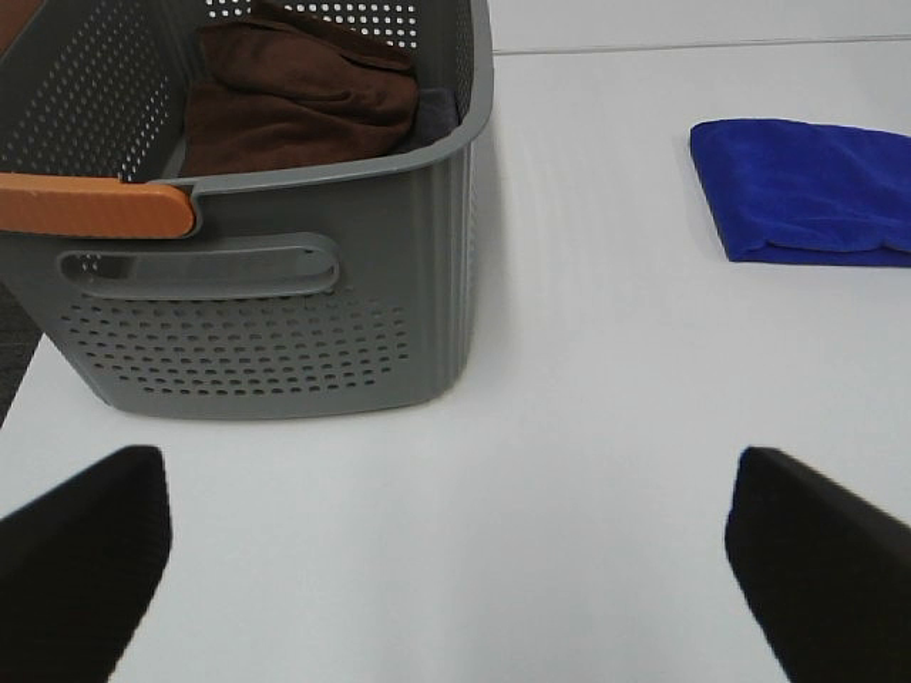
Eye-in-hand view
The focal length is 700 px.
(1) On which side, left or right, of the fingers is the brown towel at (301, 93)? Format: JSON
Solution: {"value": "left"}
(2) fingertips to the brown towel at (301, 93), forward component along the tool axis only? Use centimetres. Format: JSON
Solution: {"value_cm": 42}
